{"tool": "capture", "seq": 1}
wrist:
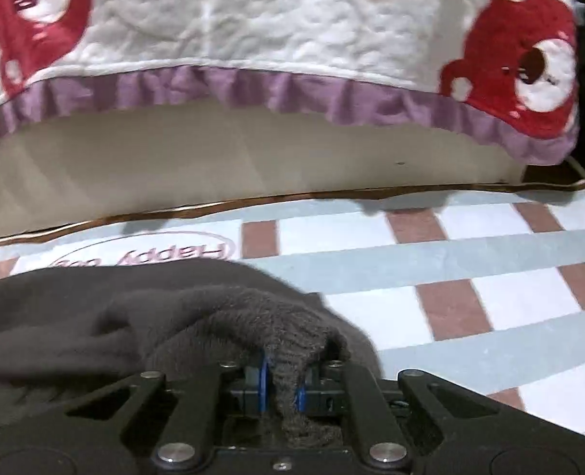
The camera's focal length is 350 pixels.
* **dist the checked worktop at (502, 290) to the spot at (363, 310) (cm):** 16.3
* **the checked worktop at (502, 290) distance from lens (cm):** 34.5
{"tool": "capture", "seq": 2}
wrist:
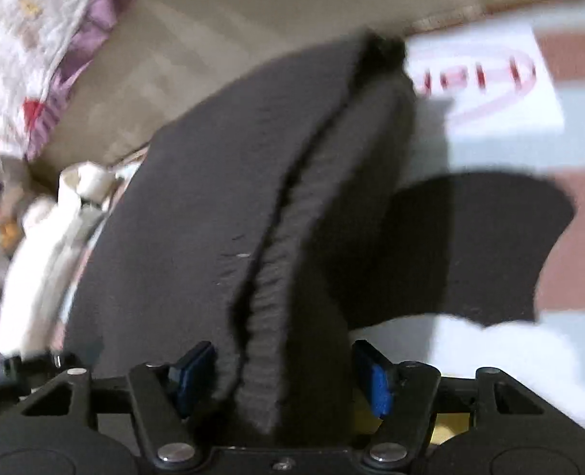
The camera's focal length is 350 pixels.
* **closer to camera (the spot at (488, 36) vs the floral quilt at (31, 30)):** spot at (488, 36)
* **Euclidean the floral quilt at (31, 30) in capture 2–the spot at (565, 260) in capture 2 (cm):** 61.6
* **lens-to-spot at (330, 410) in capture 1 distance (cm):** 9.1
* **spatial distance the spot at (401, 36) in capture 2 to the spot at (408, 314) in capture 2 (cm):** 26.0
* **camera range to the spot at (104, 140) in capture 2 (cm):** 60.1
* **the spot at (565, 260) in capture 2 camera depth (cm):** 12.3
